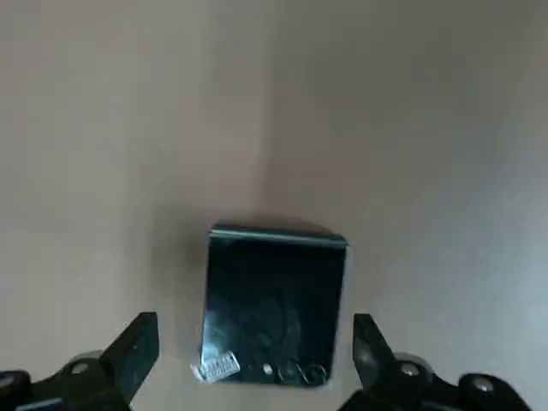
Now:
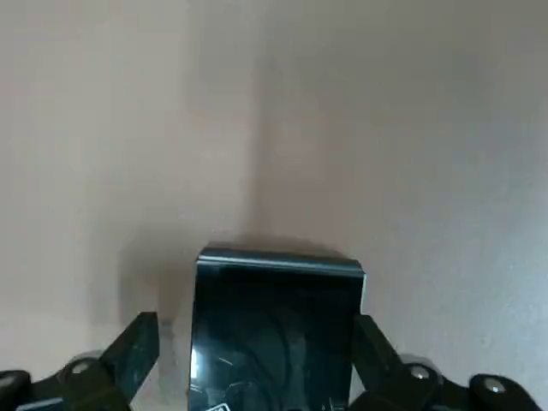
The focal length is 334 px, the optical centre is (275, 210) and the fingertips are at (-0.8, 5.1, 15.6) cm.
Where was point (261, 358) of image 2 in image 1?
[262, 321]
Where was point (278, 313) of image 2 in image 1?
[277, 281]
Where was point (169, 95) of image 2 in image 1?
[190, 91]
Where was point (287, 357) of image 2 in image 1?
[284, 320]
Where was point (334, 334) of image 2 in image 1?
[324, 296]
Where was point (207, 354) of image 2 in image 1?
[217, 317]
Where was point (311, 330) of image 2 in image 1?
[304, 295]
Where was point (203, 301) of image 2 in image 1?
[214, 270]
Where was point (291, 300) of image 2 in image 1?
[289, 266]
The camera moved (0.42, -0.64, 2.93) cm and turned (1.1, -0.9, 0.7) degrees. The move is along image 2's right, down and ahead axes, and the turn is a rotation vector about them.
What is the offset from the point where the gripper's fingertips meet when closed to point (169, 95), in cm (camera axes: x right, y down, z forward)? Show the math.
Same point in image 1: (190, 91)
Lens distortion: small
Without the rotation = (190, 91) rotated by (-1.1, 0.9, -0.7) degrees = (195, 100)
Disparity in x = 195 - 169 = 26 px
Pixels from centre = 195 - 275 = -80 px
Depth = (focal length * move right - pixels from centre * move ahead) / disparity = (334 * 0.42 - (-80) * 2.93) / 26 = (140.28 - (-234.4)) / 26 = 374.68 / 26 = 14.4 cm
Right of the camera = (x - centre x) * depth / focal length = (169 - 275) * 14.4 / 334 = -4.6 cm
Down from the camera = (y - centre y) * depth / focal length = (95 - 210) * 14.4 / 334 = -5.0 cm
From the fingertips = (right, down, depth) - fingertips = (-4.6, -5.0, 14.4) - (-0.8, 5.1, 15.6) = (-3.8, -10.1, -1.2) cm
Between the fingers? no
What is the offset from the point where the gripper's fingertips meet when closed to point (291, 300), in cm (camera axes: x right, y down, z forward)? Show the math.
Same point in image 1: (289, 266)
Lens distortion: small
Without the rotation = (289, 266) rotated by (-1.1, 0.9, -0.7) degrees = (295, 272)
Disparity in y = 272 - 300 = -28 px
Pixels from centre = 272 - 210 = 62 px
Depth = (focal length * move down - pixels from centre * move ahead) / disparity = (334 * (-0.64) - 62 * 2.93) / (-28) = (-213.76 - 181.66) / (-28) = -395.42 / (-28) = 14.1 cm
Right of the camera = (x - centre x) * depth / focal length = (291 - 275) * 14.1 / 334 = 0.7 cm
Down from the camera = (y - centre y) * depth / focal length = (300 - 210) * 14.1 / 334 = 3.8 cm
From the fingertips = (right, down, depth) - fingertips = (0.7, 3.8, 14.1) - (-0.8, 5.1, 15.6) = (1.5, -1.3, -1.5) cm
Between the fingers? maybe
